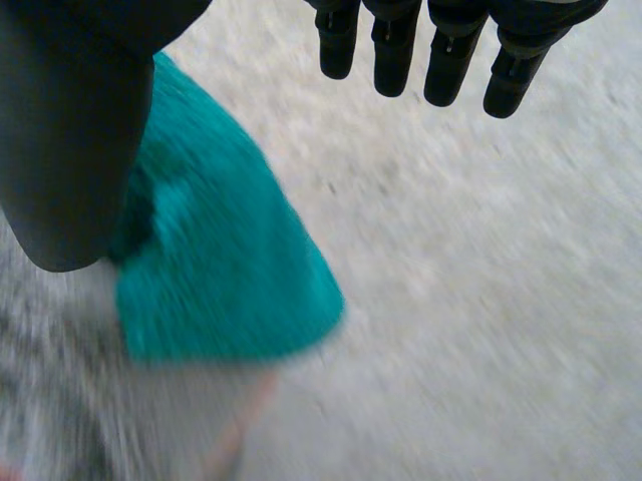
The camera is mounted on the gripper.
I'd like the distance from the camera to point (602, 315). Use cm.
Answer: 57.6
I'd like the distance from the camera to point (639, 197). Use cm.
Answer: 56.8
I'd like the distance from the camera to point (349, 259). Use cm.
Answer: 57.7
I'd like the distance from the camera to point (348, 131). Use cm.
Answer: 56.9
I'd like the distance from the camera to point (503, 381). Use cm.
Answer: 58.3
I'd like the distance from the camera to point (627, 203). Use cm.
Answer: 56.9
